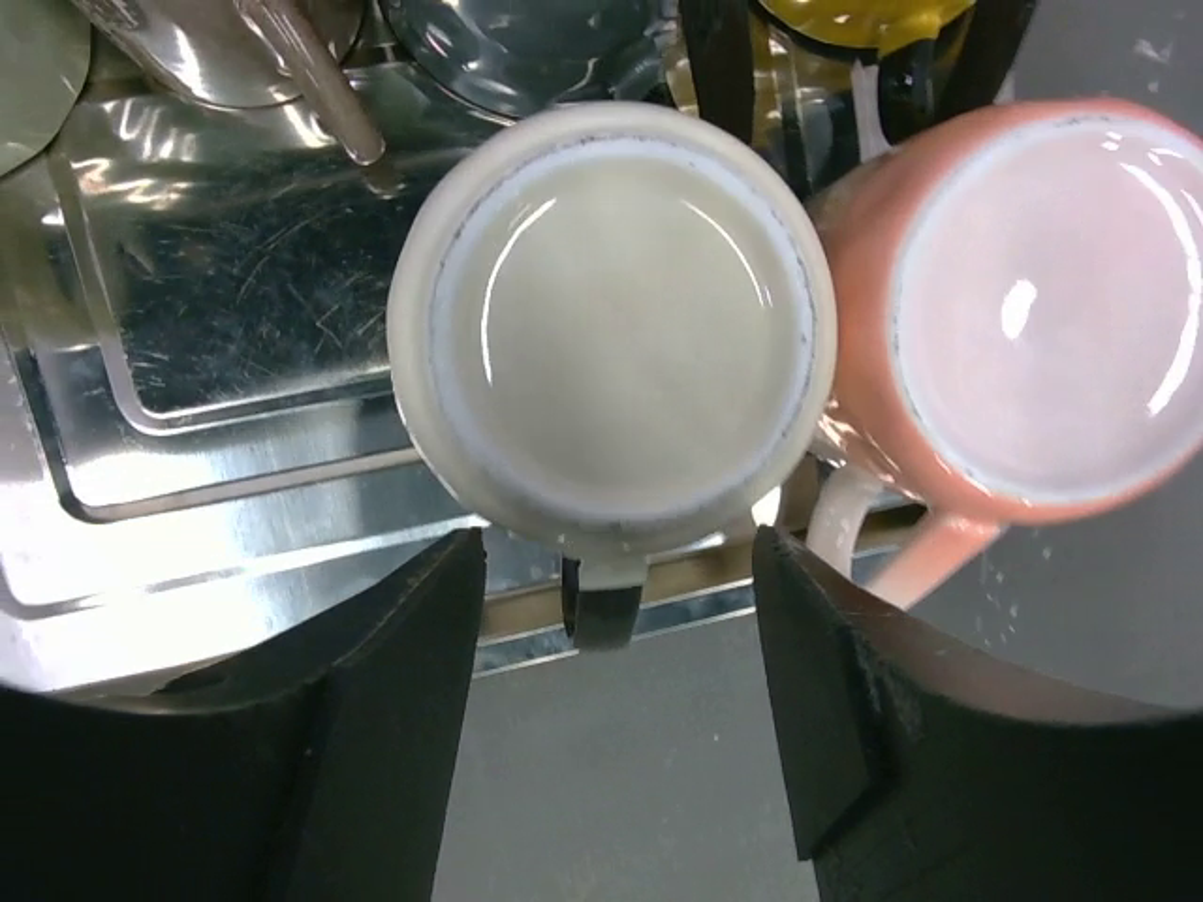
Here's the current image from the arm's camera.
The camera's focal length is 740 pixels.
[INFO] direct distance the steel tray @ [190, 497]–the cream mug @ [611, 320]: 14.2 cm
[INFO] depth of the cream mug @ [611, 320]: 12.8 cm
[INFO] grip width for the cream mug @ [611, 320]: 8.0 cm
